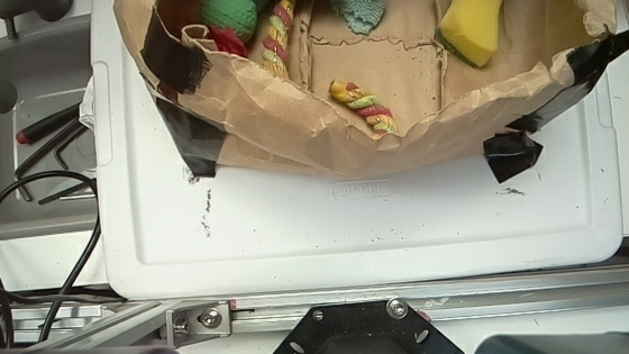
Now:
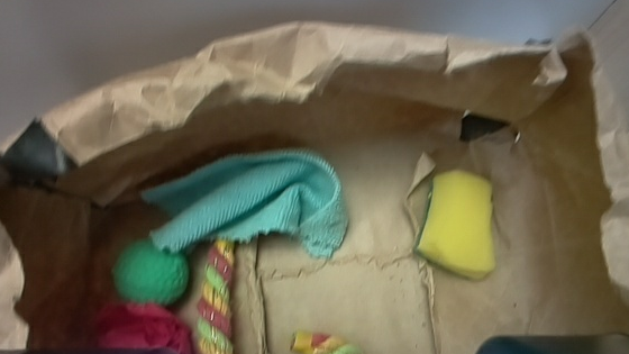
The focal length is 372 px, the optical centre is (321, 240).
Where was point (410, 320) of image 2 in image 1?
[423, 92]
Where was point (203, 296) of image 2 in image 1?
[269, 34]
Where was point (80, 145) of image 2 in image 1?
out of view
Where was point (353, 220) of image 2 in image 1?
[389, 8]
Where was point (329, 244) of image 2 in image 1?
[368, 21]
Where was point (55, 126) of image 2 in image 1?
out of view
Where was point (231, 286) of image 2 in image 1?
[288, 40]
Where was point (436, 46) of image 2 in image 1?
out of view
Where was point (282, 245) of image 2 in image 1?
[330, 19]
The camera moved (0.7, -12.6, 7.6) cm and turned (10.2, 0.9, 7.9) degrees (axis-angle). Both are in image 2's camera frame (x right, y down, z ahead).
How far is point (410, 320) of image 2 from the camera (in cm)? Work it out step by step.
In image 1: (423, 92)
Lens distortion: small
Corrected for the turn = (423, 92) rotated by (-10.2, -0.9, -7.9) degrees = (396, 153)
Parallax in y = 153 − 320 = -167 px
Pixels from centre = 153 − 240 = -87 px
Depth = (focal length × move down − pixels from centre × move ahead) ÷ parallax = (372 × (-12.6) − (-87) × 7.6) ÷ (-167) = (-4687.2 − (-661.2)) ÷ (-167) = -4026 ÷ (-167) = 24.1 cm
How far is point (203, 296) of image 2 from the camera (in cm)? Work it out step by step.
In image 1: (269, 34)
Lens distortion: small
Corrected for the turn = (269, 34) rotated by (-10.2, -0.9, -7.9) degrees = (246, 121)
Parallax in y = 121 − 296 = -175 px
Pixels from centre = 121 − 240 = -119 px
Depth = (focal length × move down − pixels from centre × move ahead) ÷ parallax = (372 × (-12.6) − (-119) × 7.6) ÷ (-175) = (-4687.2 − (-904.4)) ÷ (-175) = -3782.8 ÷ (-175) = 21.6 cm
